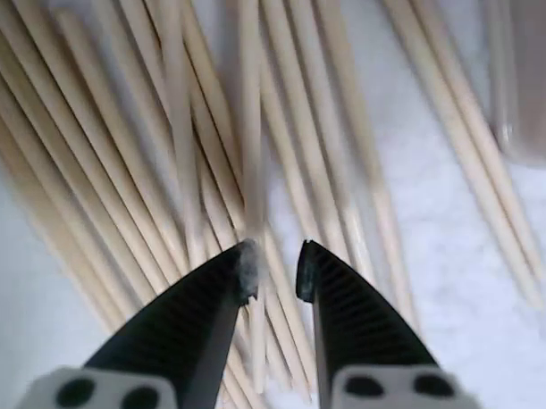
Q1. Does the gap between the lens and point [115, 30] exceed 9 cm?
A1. Yep

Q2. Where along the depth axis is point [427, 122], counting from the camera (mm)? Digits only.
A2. 136

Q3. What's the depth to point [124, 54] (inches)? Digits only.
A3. 5

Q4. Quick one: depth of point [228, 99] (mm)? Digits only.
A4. 130

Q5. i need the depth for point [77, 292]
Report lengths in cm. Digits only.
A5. 16

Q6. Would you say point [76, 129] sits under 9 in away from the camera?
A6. Yep

